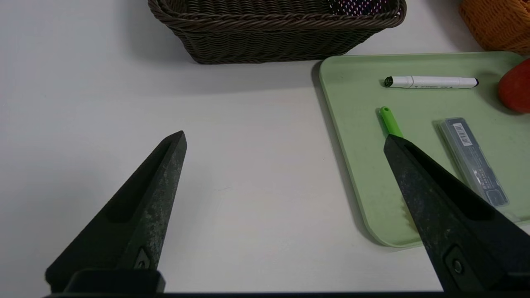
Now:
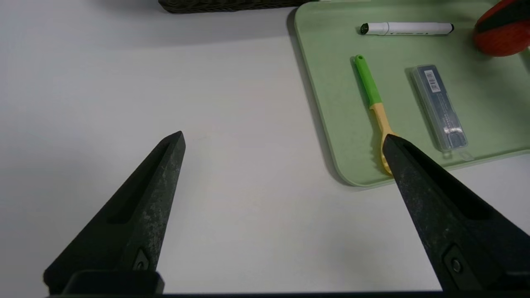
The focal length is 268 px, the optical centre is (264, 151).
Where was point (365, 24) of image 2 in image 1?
[389, 77]
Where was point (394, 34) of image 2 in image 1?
[419, 87]
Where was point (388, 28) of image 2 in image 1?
[412, 81]
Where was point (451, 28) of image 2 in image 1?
[476, 82]
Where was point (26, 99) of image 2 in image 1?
[55, 141]
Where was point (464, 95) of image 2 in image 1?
[498, 150]
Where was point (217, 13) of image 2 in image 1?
[245, 64]
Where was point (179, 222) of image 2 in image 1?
[194, 278]
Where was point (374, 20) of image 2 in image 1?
[399, 74]
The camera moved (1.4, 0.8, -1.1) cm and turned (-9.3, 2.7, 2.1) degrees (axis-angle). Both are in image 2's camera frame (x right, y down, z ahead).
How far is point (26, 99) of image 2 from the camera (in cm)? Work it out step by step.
In image 1: (55, 141)
Lens distortion: small
Without the rotation = (55, 141) rotated by (9.3, -2.7, -2.1) degrees = (29, 104)
Shift in y = 104 - 99 = 5 px, too small to triangulate
Depth ≈ 29.1 cm
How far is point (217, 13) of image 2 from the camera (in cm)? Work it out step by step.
In image 1: (245, 64)
Lens distortion: small
Without the rotation = (245, 64) rotated by (9.3, -2.7, -2.1) degrees = (226, 13)
Shift in x = 226 - 217 = 9 px, too small to triangulate
Depth ≈ 36.2 cm
